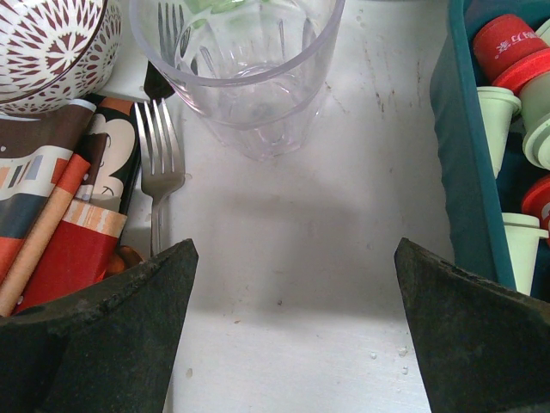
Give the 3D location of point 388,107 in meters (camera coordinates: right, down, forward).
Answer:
(0.069, -0.062, 0.206)

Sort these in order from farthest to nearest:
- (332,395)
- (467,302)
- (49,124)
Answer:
(49,124)
(332,395)
(467,302)

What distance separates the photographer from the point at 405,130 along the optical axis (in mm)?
200

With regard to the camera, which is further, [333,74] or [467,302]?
[333,74]

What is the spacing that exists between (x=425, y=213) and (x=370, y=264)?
0.042 metres

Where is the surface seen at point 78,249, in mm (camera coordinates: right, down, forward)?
(-103, 21, 175)

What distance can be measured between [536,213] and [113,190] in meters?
0.214

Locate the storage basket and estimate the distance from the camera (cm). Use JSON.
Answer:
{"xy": [464, 155], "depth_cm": 13.7}

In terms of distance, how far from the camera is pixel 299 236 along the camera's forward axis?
0.189 meters

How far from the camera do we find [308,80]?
0.137m

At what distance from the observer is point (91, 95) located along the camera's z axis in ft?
0.681

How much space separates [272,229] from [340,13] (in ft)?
0.366

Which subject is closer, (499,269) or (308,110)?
(499,269)

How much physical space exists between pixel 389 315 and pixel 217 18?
18.1 cm

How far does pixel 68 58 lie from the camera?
0.727 feet

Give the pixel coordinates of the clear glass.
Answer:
(250, 77)

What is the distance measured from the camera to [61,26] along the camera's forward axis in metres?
0.226

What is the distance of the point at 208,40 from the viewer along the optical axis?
18.3 cm

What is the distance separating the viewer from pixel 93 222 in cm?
17.6
